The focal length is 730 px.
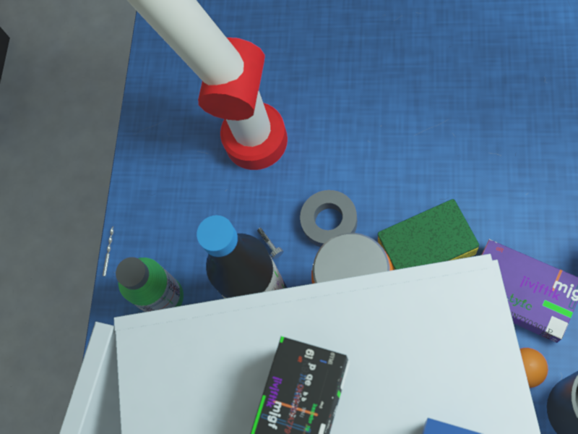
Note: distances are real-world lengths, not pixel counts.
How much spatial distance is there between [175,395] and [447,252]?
14.88 inches

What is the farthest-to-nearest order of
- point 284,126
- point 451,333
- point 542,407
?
1. point 284,126
2. point 542,407
3. point 451,333

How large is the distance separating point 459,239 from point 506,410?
33.2 centimetres

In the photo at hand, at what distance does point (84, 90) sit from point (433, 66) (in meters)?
1.39

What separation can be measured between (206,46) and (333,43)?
28.5 centimetres

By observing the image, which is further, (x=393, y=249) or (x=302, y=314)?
(x=393, y=249)

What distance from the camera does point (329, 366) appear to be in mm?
437

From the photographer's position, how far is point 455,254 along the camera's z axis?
76.0 centimetres

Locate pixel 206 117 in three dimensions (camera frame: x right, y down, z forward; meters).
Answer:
(-0.099, -0.120, 0.890)

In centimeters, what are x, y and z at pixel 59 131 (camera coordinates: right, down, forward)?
(-62.7, -23.4, 200.6)

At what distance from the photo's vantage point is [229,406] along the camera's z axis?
1.552 ft

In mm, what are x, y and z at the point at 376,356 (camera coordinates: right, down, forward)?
(56, 90, 471)

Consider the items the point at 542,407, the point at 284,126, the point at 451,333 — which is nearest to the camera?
the point at 451,333

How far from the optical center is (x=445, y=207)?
77.9cm

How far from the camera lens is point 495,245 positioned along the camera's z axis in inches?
30.17

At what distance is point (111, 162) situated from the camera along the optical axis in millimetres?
1953

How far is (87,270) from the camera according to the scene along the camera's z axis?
1.86 m

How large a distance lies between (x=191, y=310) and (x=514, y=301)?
385 millimetres

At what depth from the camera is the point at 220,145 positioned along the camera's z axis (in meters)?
0.88

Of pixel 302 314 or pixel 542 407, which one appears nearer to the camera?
pixel 302 314

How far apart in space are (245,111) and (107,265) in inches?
10.10

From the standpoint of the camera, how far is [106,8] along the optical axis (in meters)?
2.12
